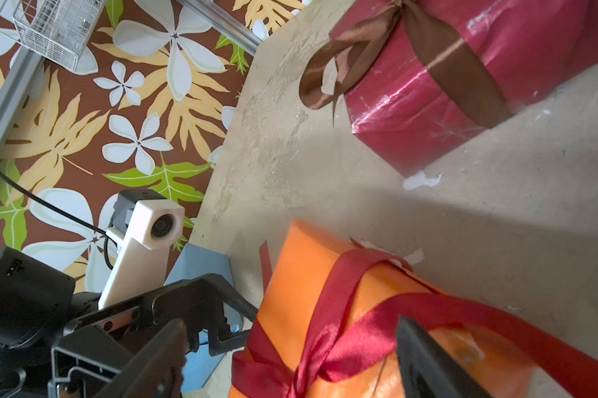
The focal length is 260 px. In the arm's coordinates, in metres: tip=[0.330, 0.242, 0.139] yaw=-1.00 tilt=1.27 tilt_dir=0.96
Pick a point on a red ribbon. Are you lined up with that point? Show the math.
Red ribbon: pixel (339, 354)
Going straight down, the gripper lands at: (364, 343)
Error right in the picture ≈ -0.015 m
Error up in the picture ≈ -0.002 m
Picture right, in the arm's axes = (cos(yaw), sin(yaw)) = (cos(-1.00), sin(-1.00)) = (0.540, -0.841)
Picture up, in the arm's axes = (-sin(yaw), cos(yaw)) = (0.841, 0.540)
Move = error right × picture right + error up × picture up = -0.015 × (0.540, -0.841) + (-0.002) × (0.841, 0.540) = (-0.010, 0.012) m
Target = tip + move = (0.330, 0.242) + (-0.010, 0.012) = (0.320, 0.254) m
Length of the move = √((-0.010)² + 0.012²) = 0.016 m
Lined up (within 0.02 m)? 0.016 < 0.02, so yes
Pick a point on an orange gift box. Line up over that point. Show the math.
Orange gift box: pixel (367, 395)
Going straight down, the gripper lands at: (364, 343)
Error right in the picture ≈ -0.005 m
Error up in the picture ≈ -0.017 m
Picture right, in the arm's axes = (cos(yaw), sin(yaw)) = (cos(-1.00), sin(-1.00)) = (0.540, -0.841)
Picture up, in the arm's axes = (-sin(yaw), cos(yaw)) = (0.841, 0.540)
Move = error right × picture right + error up × picture up = -0.005 × (0.540, -0.841) + (-0.017) × (0.841, 0.540) = (-0.017, -0.005) m
Target = tip + move = (0.330, 0.242) + (-0.017, -0.005) = (0.313, 0.237) m
Length of the move = √((-0.017)² + (-0.005)²) = 0.018 m
Lined up to begin with (within 0.02 m)? 0.018 < 0.02, so yes
